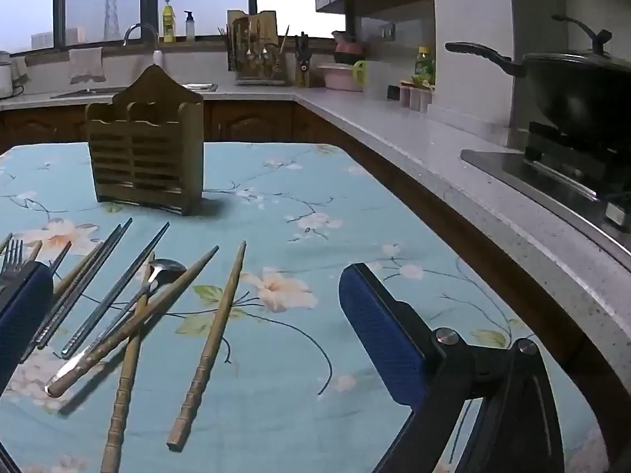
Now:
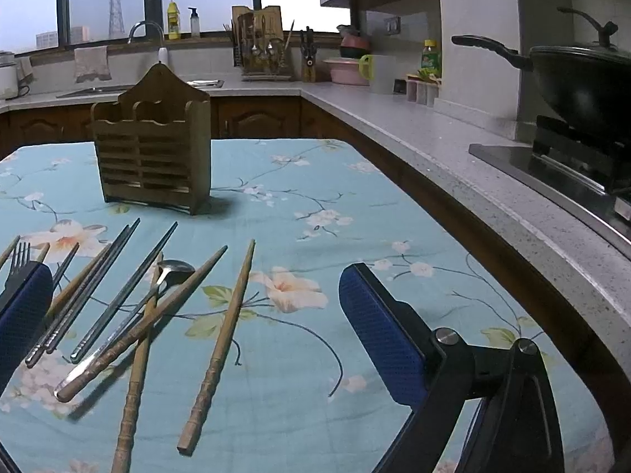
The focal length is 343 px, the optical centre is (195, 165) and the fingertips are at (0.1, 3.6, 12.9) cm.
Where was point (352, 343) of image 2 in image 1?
[342, 343]
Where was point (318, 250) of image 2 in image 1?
[308, 252]
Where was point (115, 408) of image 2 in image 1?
[105, 404]
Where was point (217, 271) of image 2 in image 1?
[208, 271]
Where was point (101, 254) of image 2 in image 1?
[93, 252]
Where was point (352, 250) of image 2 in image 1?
[343, 253]
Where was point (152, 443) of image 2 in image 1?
[142, 439]
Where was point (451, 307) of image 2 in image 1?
[440, 309]
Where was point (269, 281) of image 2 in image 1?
[259, 281]
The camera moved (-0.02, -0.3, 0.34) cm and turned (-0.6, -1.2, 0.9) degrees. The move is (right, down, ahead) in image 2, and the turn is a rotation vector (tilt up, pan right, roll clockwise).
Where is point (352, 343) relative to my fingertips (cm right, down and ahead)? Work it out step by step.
In image 1: (342, 343)
Lens distortion: too large to triangulate
Depth ≈ 19.9 cm
Right of the camera ≈ 11.1 cm
Down from the camera ≈ 12.5 cm
Offset = (right, down, depth) − fingertips = (11.1, 12.5, 19.9) − (0.1, 3.6, 12.9) = (11.0, 8.9, 7.0) cm
Would the fingertips close on that exact spot? no
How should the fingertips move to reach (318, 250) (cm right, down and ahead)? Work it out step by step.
In image 1: (308, 252)
Lens distortion: small
Without the rotation = (308, 252) rotated by (0.6, 1.2, -0.9) degrees = (317, 247)
Disparity in y = 247 − 250 = -3 px, too small to triangulate
Depth ≈ 32.4 cm
Right of the camera ≈ 12.5 cm
Down from the camera ≈ 8.6 cm
Offset = (right, down, depth) − fingertips = (12.5, 8.6, 32.4) − (0.1, 3.6, 12.9) = (12.4, 5.0, 19.5) cm
Would the fingertips close on that exact spot? no
